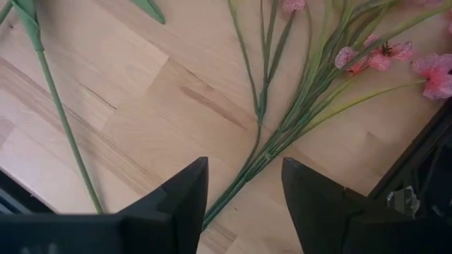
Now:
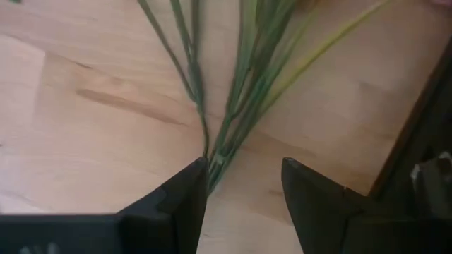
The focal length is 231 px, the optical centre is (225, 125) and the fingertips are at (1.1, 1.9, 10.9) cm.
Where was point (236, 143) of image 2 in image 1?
[280, 149]
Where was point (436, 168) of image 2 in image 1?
[403, 195]
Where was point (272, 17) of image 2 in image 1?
[324, 78]
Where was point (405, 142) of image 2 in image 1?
[388, 178]
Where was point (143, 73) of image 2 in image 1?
[228, 88]
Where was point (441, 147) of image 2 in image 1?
[408, 183]
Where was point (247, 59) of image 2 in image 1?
[302, 99]
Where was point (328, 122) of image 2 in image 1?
[341, 152]
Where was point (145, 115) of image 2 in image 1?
[221, 115]
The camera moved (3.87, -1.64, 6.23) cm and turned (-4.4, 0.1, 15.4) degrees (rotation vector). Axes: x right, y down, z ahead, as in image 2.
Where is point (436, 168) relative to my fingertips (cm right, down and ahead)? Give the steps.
Same point in image 1: (403, 195)
Lens distortion: small
Without the rotation = (403, 195) rotated by (4.4, -0.1, -15.4) degrees = (410, 128)
Disparity in y = 128 − 168 = -40 px
Pixels from centre = 128 − 125 = 3 px
Depth = (focal length × move down − pixels from centre × move ahead) / disparity = (231 × (-1.64) − 3 × 6.23) / (-40) = (-378.84 − 18.69) / (-40) = -397.53 / (-40) = 9.9 cm
Right of the camera = (x − centre x) × depth / focal length = (436 − 225) × 9.9 / 231 = 9.0 cm
Down from the camera = (y − centre y) × depth / focal length = (168 − 125) × 9.9 / 231 = 1.8 cm
Offset = (right, down, depth) − fingertips = (9.0, 1.8, 9.9) − (1.1, 1.9, 10.9) = (7.9, -0.1, -1.0) cm
Would closing now pinch that exact spot? no
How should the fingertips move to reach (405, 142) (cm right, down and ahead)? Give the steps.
Same point in image 1: (388, 178)
Lens distortion: small
Without the rotation = (388, 178) rotated by (4.4, -0.1, -15.4) degrees = (392, 115)
Disparity in y = 115 − 142 = -27 px
Pixels from centre = 115 − 125 = -10 px
Depth = (focal length × move down − pixels from centre × move ahead) / disparity = (231 × (-1.64) − (-10) × 6.23) / (-27) = (-378.84 − (-62.3)) / (-27) = -316.54 / (-27) = 11.7 cm
Right of the camera = (x − centre x) × depth / focal length = (405 − 225) × 11.7 / 231 = 9.1 cm
Down from the camera = (y − centre y) × depth / focal length = (142 − 125) × 11.7 / 231 = 0.9 cm
Offset = (right, down, depth) − fingertips = (9.1, 0.9, 11.7) − (1.1, 1.9, 10.9) = (8.0, -1.0, 0.8) cm
Would closing now pinch that exact spot? no
